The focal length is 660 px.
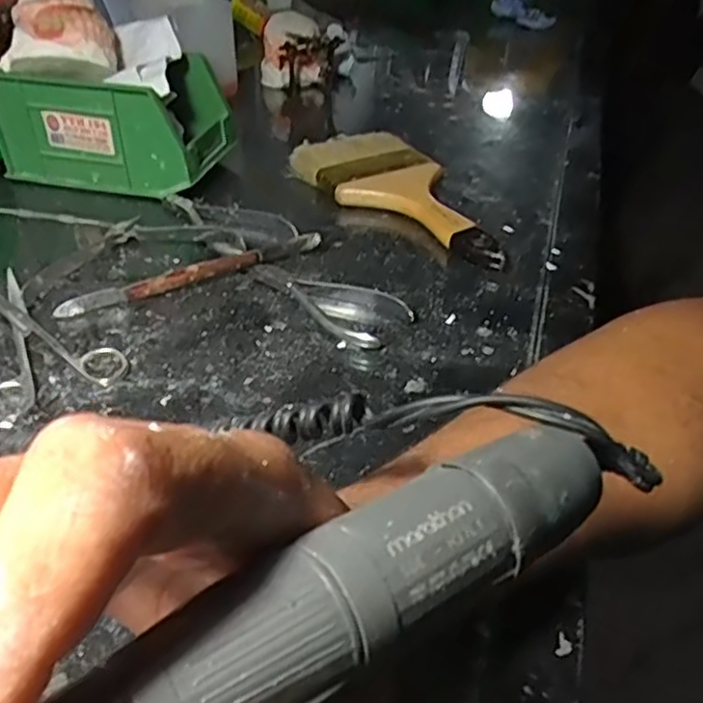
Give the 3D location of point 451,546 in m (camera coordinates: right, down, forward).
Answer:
(0.019, 0.037, 0.124)

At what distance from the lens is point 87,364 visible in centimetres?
36.0

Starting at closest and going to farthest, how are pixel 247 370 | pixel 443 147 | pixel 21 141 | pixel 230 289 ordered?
1. pixel 247 370
2. pixel 230 289
3. pixel 21 141
4. pixel 443 147

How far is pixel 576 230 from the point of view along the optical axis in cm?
51.0

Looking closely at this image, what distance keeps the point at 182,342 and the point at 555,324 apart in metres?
0.23

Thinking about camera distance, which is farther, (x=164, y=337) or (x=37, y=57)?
(x=37, y=57)

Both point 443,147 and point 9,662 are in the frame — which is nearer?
point 9,662

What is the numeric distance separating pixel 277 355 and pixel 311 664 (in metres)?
0.28

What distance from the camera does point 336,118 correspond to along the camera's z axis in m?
0.82

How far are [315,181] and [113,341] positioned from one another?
0.24 metres

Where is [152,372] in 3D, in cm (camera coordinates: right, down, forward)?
(-10.9, 1.2, 35.9)

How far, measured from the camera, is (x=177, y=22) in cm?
69.5

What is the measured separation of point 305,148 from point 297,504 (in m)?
0.49

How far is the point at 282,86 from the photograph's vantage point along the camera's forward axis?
76.8 cm

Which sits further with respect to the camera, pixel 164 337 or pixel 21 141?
pixel 21 141

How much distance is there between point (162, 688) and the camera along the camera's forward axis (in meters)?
0.10

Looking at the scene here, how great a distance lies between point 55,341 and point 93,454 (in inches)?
12.55

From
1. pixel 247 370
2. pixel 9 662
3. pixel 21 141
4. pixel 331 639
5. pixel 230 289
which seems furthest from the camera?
pixel 21 141

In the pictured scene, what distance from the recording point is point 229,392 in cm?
35.0

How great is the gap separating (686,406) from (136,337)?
0.29 m

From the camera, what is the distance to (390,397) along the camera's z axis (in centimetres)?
34.9

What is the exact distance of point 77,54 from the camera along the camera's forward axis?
0.48m

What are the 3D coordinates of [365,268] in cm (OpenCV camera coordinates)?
(0.9, -5.7, 45.4)
